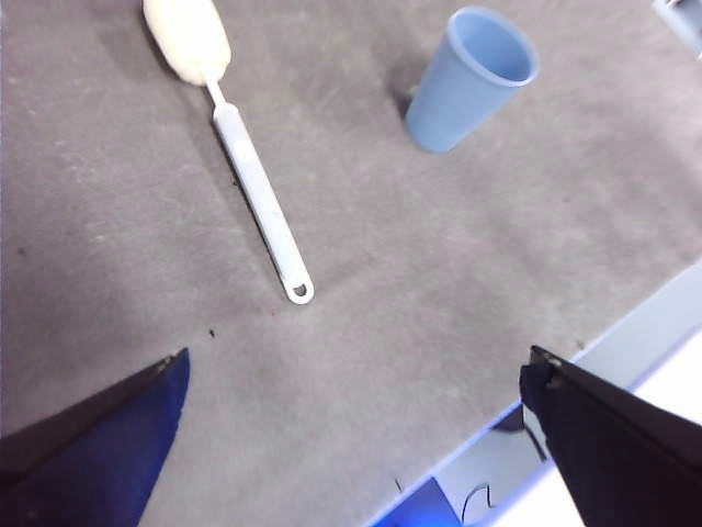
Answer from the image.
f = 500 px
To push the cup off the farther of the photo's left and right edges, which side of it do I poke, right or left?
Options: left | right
right
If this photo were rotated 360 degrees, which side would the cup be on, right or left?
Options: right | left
right
